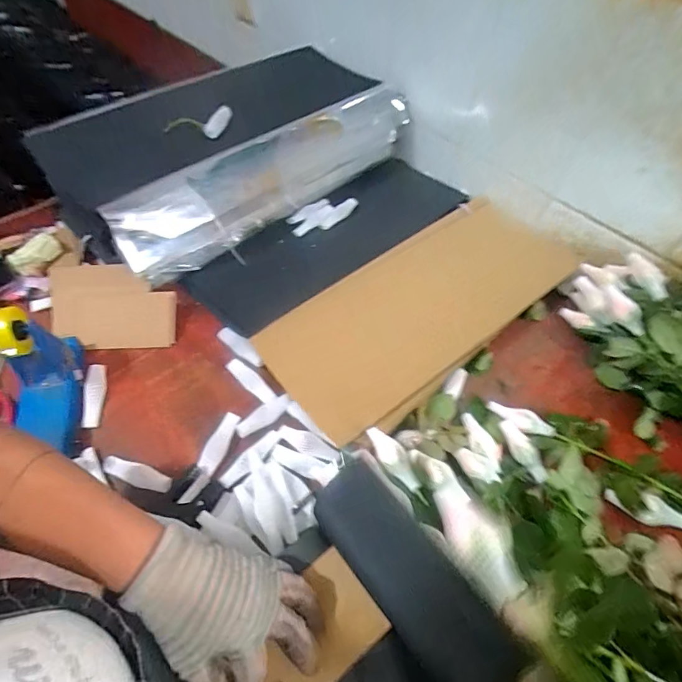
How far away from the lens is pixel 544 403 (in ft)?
2.029

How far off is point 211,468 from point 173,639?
24.8 centimetres

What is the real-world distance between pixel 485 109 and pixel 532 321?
397 millimetres

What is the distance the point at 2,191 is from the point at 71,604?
1.224m

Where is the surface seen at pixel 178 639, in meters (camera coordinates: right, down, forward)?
(-0.109, 0.201, 0.286)

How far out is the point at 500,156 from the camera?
80.5cm

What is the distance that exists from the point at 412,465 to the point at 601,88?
23.91 inches

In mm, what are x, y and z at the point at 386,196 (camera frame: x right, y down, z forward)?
(91, -290, 854)

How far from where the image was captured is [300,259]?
744 millimetres

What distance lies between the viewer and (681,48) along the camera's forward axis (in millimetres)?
521

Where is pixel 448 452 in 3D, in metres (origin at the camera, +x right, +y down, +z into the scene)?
(0.137, 0.142, 0.542)

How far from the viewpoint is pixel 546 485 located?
19.79 inches

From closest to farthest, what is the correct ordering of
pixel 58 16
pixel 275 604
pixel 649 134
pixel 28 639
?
pixel 28 639
pixel 275 604
pixel 649 134
pixel 58 16

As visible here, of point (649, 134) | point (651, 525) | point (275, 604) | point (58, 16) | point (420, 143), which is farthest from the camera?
point (58, 16)

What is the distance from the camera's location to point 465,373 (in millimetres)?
613

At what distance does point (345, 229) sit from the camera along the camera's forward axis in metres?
0.799

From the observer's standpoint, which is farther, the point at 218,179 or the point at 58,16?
the point at 58,16

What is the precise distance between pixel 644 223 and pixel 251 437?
2.263 ft

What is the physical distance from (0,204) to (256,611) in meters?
1.275

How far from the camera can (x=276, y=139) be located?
0.711 meters

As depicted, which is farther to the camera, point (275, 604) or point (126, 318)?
point (126, 318)

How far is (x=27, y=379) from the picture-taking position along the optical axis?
1.782 feet

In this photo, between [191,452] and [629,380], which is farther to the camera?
[629,380]
